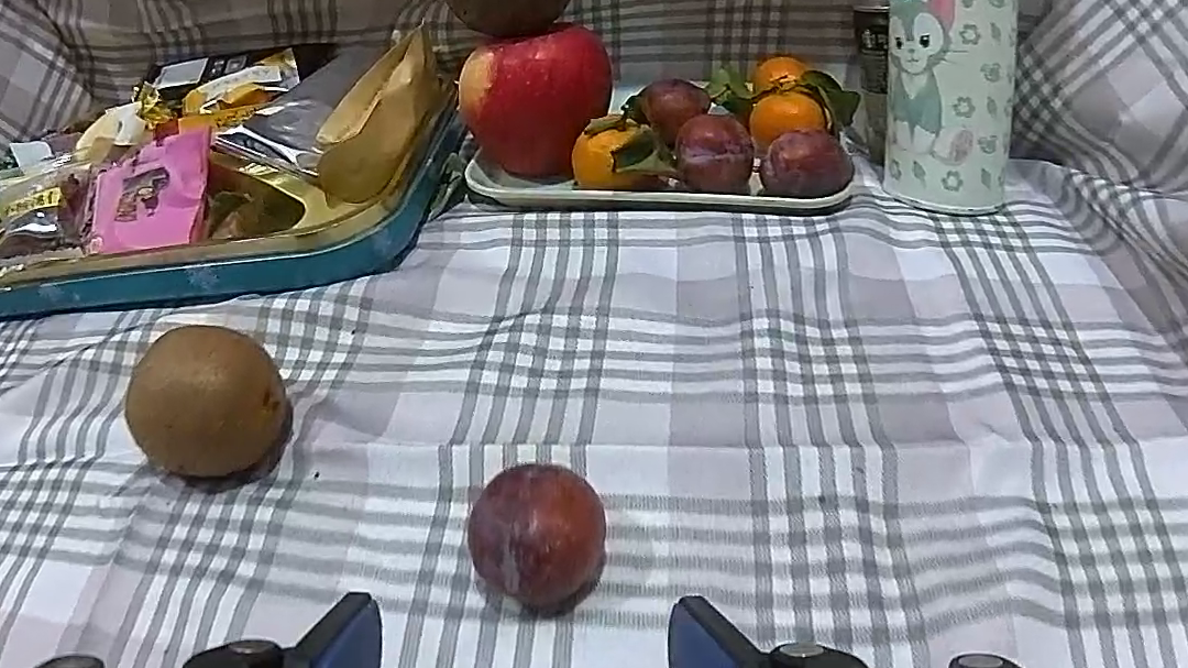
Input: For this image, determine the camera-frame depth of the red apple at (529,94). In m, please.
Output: Around 0.362 m
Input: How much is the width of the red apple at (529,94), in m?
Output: Around 0.072 m
